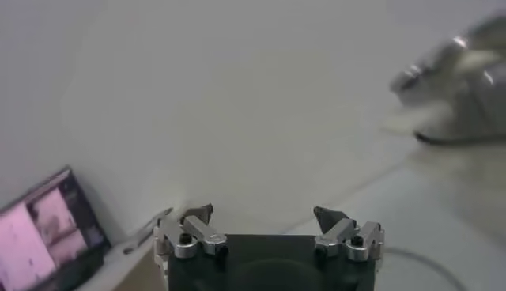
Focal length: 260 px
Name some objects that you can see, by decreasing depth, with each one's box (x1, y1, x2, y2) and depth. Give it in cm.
- black computer monitor: [0, 167, 111, 291], 72.1 cm
- silver metallic appliance: [391, 14, 506, 145], 22.6 cm

